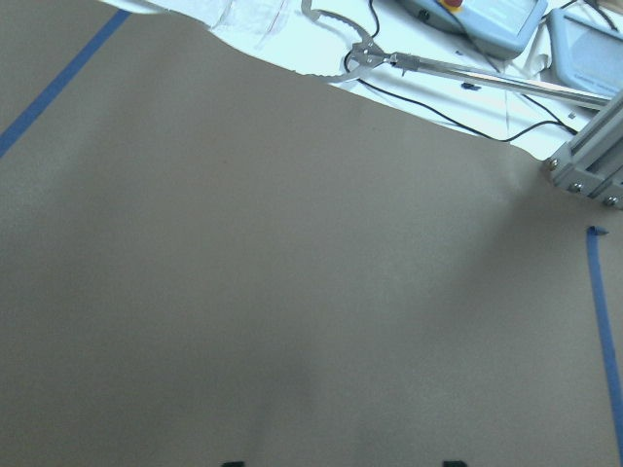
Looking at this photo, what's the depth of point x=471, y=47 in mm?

Point x=471, y=47 appears at a camera distance of 679 mm.

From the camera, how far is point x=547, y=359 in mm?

Measured from the camera, point x=547, y=359 is 280 mm away.

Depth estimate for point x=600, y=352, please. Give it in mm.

Measured from the camera, point x=600, y=352 is 294 mm away.

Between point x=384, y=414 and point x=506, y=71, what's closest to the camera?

Measured from the camera, the closer of point x=384, y=414 and point x=506, y=71 is point x=384, y=414.

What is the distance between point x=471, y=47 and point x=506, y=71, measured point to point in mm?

A string stretched from point x=471, y=47 to point x=506, y=71 would measure 64 mm.

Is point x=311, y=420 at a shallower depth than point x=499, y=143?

Yep.

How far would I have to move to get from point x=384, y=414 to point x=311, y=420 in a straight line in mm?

The straight-line distance between point x=384, y=414 and point x=311, y=420 is 39 mm.

